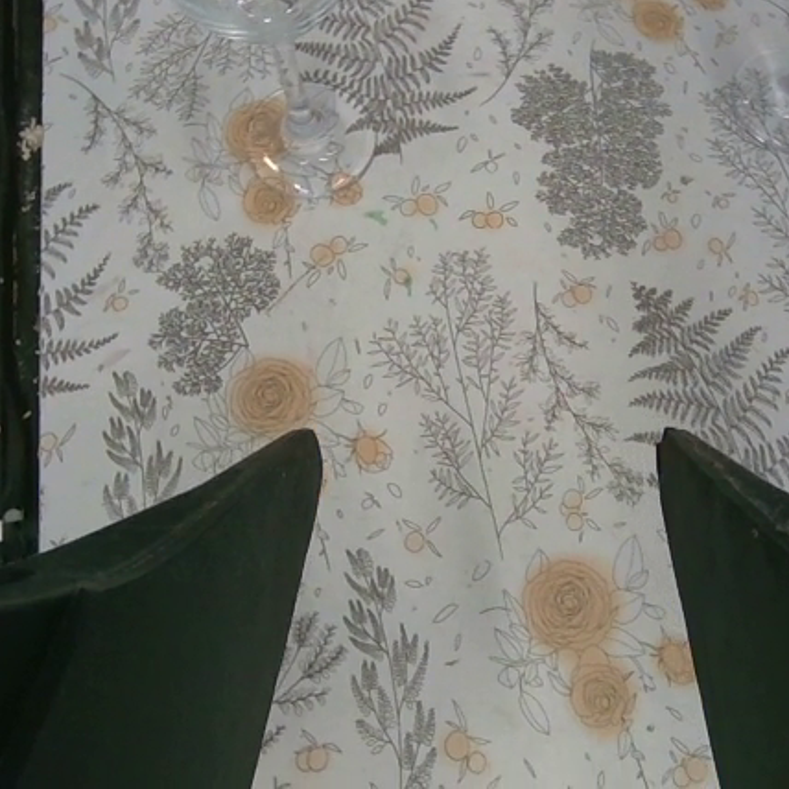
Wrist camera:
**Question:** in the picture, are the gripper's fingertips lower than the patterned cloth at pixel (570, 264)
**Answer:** Yes.

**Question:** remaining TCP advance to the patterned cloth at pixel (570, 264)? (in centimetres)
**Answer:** The fingertips would come level with the patterned cloth after a forward move of 20.1 centimeters.

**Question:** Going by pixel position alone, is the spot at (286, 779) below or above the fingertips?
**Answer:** In the photo, the spot at (286, 779) is below the fingertips.

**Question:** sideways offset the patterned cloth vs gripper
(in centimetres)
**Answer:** The lateral offset of the patterned cloth from the gripper fingertips is 4.0 centimeters right.

